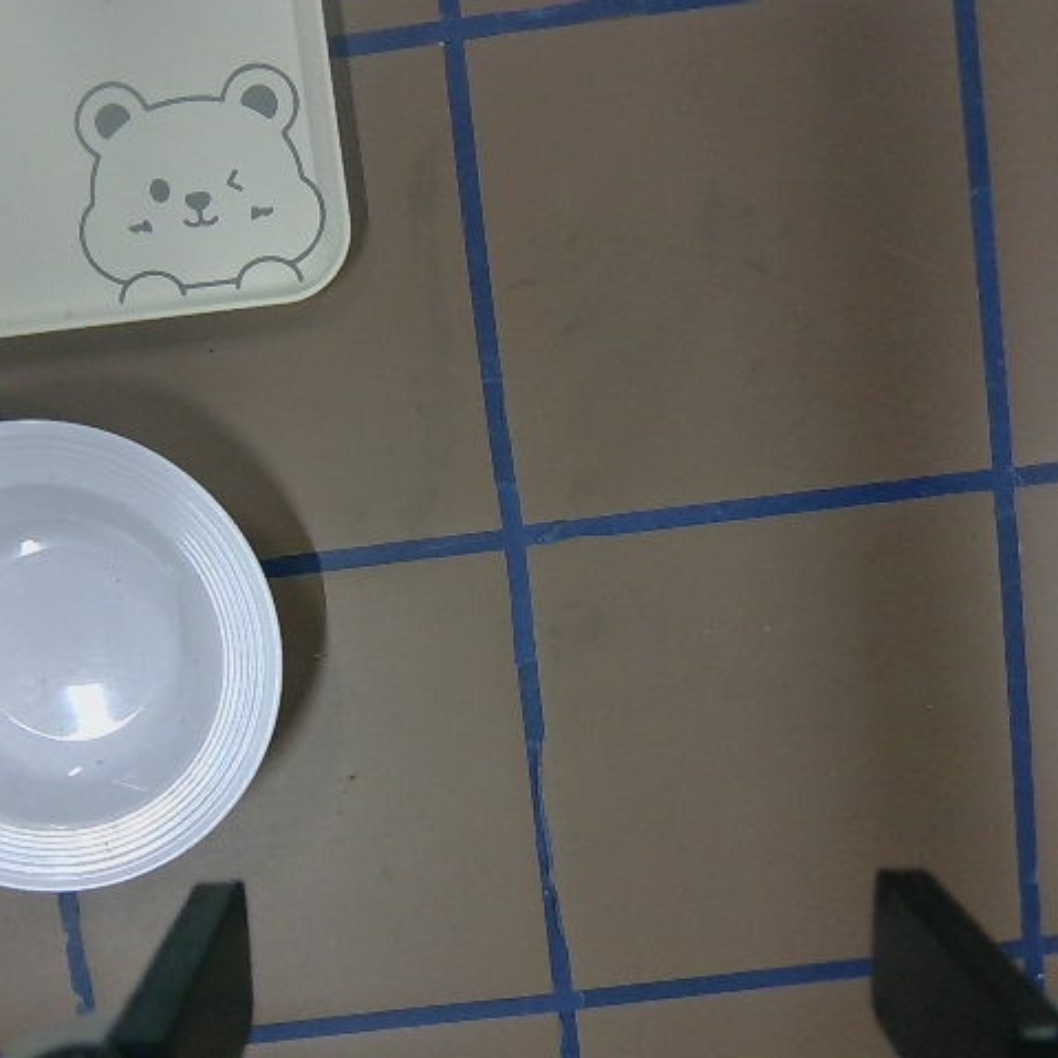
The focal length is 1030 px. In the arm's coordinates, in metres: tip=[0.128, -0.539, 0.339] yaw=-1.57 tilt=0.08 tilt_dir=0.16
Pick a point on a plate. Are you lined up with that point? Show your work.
Plate: pixel (45, 651)
Spot straight below the gripper: (515, 623)
Error right in the image: about -0.229 m
Error up in the image: about -0.009 m
Image right, in the arm's axes = (cos(yaw), sin(yaw)) = (cos(-1.57), sin(-1.57)) = (0.001, -1.000)
Image up, in the arm's axes = (-sin(yaw), cos(yaw)) = (1.000, 0.001)
Move = error right * image right + error up * image up = -0.229 * (0.001, -1.000) + (-0.009) * (1.000, 0.001) = (-0.009, 0.229) m
New position = tip + move = (0.128, -0.539) + (-0.009, 0.229) = (0.119, -0.310) m
Distance to move = sqrt((-0.009)^2 + 0.229^2) = 0.229 m
Lined up (within 0.02 m)? 0.229 >= 0.02, so no
